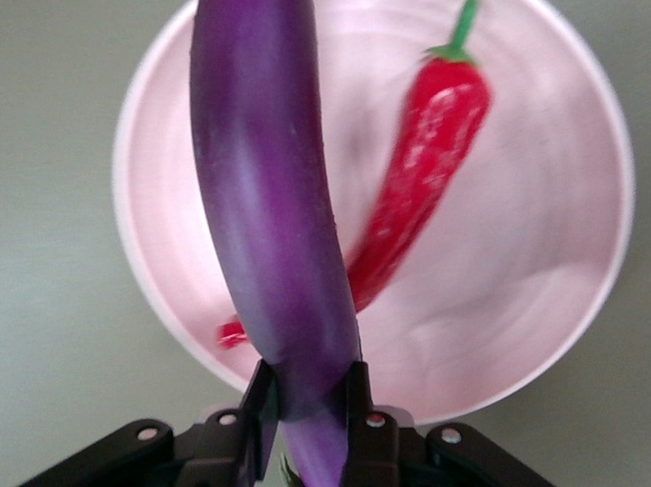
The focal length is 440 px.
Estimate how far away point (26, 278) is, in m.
0.238
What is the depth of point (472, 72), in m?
0.154
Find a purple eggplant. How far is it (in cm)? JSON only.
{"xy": [268, 192], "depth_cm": 11.3}
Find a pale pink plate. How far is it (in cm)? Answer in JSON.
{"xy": [541, 237], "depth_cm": 17.8}
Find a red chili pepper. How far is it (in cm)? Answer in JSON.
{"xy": [422, 186], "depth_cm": 16.7}
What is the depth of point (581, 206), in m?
0.165
